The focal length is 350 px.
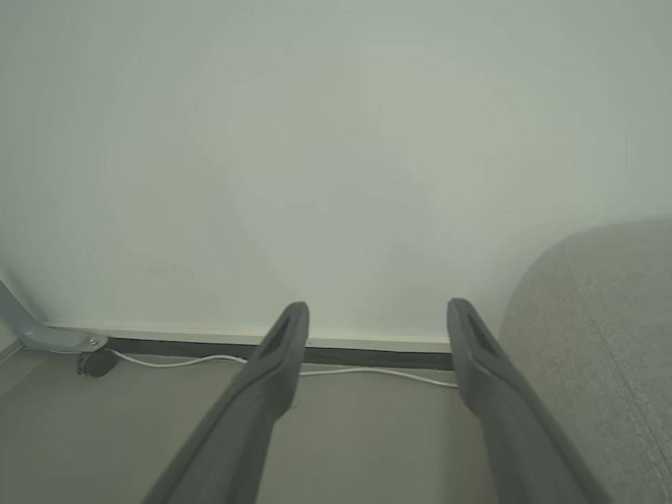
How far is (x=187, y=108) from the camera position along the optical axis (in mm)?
486

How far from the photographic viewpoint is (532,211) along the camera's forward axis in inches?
16.75

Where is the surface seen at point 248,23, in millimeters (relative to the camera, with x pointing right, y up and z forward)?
(-96, 255, 414)

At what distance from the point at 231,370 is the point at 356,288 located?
12.88 inches

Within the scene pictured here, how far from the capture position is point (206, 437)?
6.4 centimetres

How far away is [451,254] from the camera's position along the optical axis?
488 millimetres

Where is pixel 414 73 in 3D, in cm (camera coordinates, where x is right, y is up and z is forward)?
(8.7, 19.8, 39.1)

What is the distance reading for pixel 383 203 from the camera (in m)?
0.477

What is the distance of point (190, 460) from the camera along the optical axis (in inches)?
2.32

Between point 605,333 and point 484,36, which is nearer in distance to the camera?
point 605,333

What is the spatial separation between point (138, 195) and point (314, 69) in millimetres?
351

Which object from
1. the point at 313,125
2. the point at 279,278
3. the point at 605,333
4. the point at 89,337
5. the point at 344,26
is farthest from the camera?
the point at 89,337

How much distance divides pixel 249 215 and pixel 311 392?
0.326m

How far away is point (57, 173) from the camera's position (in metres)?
0.603

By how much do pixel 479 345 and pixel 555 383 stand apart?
15.2cm

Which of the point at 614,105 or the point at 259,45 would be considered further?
the point at 259,45

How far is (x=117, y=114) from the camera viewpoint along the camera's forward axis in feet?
1.703

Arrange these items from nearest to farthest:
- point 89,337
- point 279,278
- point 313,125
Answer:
1. point 313,125
2. point 279,278
3. point 89,337

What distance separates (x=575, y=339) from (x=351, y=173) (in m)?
0.342

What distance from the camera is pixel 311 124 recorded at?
17.77 inches

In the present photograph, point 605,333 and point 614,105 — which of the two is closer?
point 605,333

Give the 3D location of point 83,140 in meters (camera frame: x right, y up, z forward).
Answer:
(-0.373, 0.164, 0.557)

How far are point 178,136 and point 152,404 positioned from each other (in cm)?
48.5
